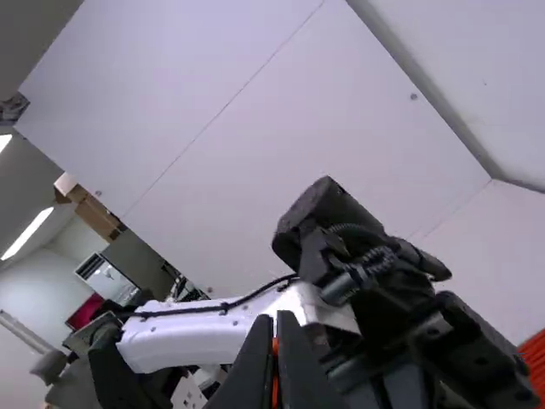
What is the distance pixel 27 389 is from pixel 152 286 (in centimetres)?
295.3

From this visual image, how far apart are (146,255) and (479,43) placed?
1.785 meters

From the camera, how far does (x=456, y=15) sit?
21.56 inches

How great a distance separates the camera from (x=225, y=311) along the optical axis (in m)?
0.328

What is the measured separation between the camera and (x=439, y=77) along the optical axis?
0.738 metres

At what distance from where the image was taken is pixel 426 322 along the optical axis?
0.176 m

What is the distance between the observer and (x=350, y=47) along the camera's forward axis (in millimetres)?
765

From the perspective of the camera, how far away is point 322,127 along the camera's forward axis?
0.813m

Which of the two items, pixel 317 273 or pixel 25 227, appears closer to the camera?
pixel 317 273

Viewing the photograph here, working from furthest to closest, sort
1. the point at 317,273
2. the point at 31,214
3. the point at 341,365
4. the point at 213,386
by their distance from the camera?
the point at 31,214 > the point at 213,386 > the point at 341,365 > the point at 317,273

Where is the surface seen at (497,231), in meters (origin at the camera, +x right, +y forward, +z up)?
(0.484, 0.714, -0.049)

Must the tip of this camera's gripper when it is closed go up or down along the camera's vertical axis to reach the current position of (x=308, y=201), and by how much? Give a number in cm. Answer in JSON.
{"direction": "up", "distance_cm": 4.0}

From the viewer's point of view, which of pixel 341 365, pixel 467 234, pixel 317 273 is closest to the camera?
pixel 317 273

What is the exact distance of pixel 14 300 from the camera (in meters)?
4.579

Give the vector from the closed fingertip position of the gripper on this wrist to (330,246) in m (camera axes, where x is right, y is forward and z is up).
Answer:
(0.029, 0.078, 0.015)

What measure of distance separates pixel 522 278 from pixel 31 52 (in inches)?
43.72

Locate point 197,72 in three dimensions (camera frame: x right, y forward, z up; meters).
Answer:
(-0.176, 0.776, 0.316)

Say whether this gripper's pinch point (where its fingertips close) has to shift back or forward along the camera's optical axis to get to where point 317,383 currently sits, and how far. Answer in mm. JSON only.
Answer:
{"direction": "back", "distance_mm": 37}

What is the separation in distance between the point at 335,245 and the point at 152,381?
0.314m

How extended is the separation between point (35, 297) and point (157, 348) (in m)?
5.686

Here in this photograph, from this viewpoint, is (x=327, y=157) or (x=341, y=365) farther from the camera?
(x=327, y=157)

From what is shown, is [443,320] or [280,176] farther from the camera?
[280,176]

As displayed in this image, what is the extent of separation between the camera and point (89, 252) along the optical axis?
5461 millimetres

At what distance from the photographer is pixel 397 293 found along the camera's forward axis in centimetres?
20.1

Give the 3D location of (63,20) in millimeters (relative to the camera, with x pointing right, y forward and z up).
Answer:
(-473, 744, 422)

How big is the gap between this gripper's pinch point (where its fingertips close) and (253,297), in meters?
0.246

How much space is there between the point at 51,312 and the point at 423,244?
218.10 inches
